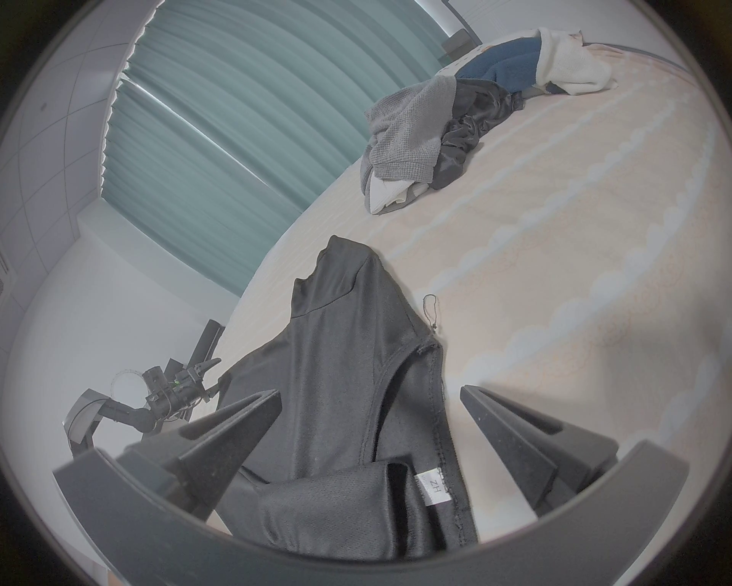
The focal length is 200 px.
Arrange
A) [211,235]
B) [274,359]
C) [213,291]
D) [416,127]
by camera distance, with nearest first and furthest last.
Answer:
1. [416,127]
2. [274,359]
3. [211,235]
4. [213,291]

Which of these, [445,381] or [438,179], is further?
[438,179]

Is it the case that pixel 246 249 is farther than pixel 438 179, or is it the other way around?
pixel 246 249

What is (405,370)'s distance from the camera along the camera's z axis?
0.391ft

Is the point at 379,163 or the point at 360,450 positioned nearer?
the point at 360,450

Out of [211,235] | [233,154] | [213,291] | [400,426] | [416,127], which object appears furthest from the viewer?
[213,291]

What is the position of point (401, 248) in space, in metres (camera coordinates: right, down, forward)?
(0.041, -0.051, 0.217)

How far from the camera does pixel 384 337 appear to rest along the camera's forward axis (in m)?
0.143

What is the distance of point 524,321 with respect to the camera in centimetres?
9.4

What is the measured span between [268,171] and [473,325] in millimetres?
1686

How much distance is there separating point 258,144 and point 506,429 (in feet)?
5.696

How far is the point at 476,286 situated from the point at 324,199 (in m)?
0.937

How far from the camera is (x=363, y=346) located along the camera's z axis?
16.8 cm

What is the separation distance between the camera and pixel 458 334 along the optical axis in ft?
0.398

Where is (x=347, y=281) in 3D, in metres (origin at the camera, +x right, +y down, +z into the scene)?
(-0.022, -0.014, 0.242)

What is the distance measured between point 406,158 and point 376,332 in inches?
7.84

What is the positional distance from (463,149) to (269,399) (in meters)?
0.317

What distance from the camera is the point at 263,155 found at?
1167 mm

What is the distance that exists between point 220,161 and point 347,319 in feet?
5.926

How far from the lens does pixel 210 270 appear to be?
6.619 ft

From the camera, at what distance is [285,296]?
44.2 centimetres

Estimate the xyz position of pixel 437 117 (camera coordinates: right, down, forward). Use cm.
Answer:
(10.0, -24.2, 20.7)

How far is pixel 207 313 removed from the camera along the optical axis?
6.483ft
